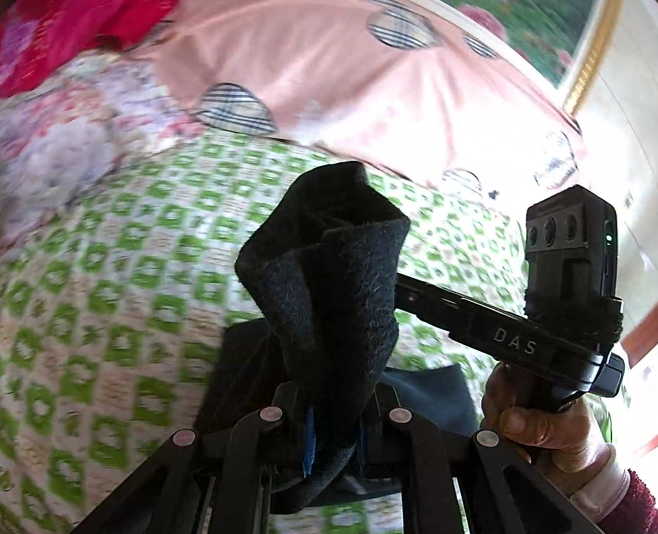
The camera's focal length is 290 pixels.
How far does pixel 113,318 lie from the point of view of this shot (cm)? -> Looks like 23.5 centimetres.
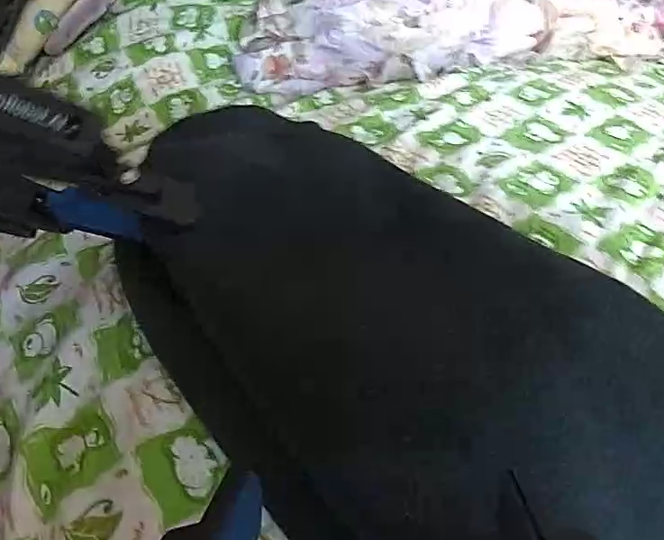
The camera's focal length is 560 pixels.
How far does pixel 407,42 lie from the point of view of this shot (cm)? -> Looks like 42.2 centimetres.
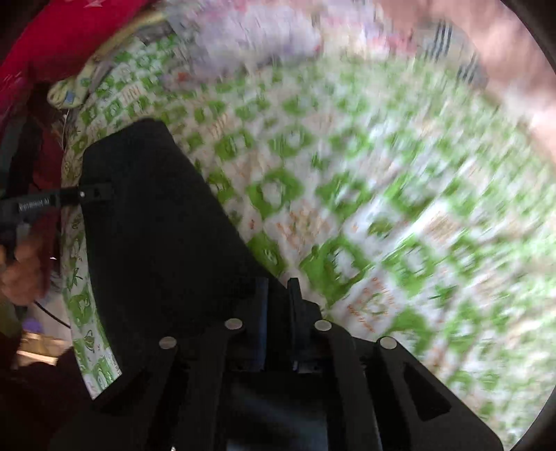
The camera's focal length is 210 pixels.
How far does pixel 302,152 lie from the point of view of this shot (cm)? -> Looks like 17.8 centimetres.
